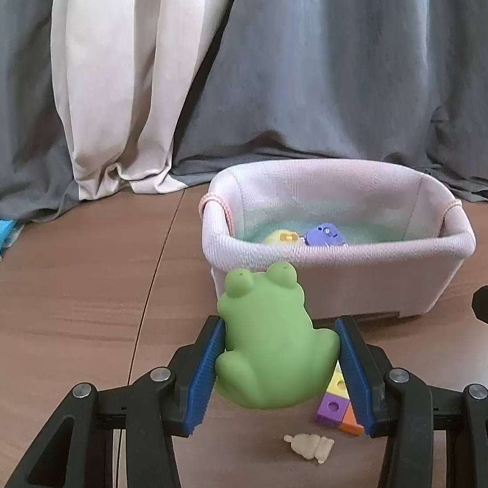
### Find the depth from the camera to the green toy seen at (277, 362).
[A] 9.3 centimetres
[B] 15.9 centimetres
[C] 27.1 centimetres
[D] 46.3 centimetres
[A] 9.3 centimetres

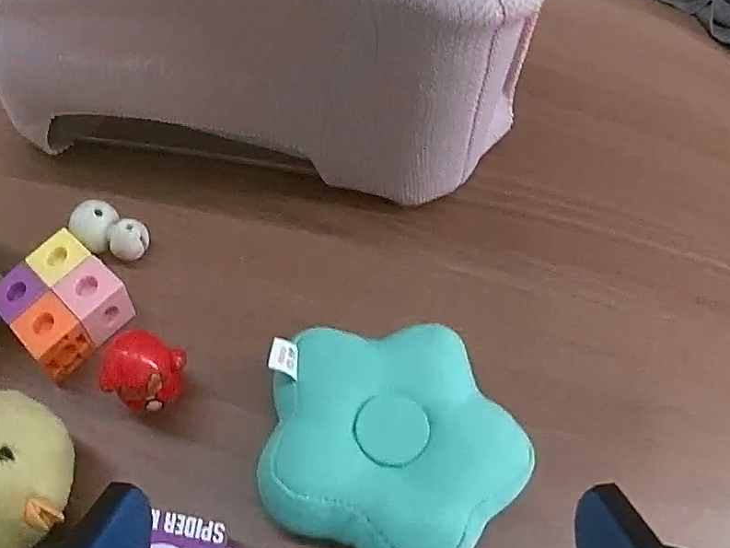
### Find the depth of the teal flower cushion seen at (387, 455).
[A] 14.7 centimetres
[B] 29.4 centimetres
[A] 14.7 centimetres

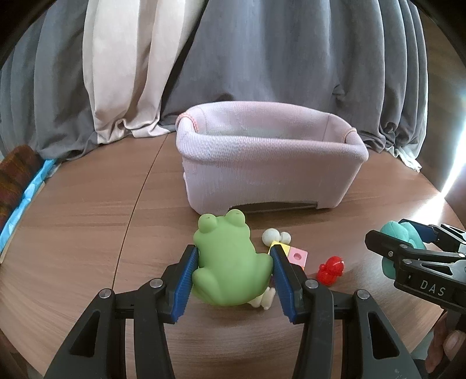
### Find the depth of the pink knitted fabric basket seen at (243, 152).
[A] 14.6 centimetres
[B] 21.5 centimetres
[A] 14.6 centimetres

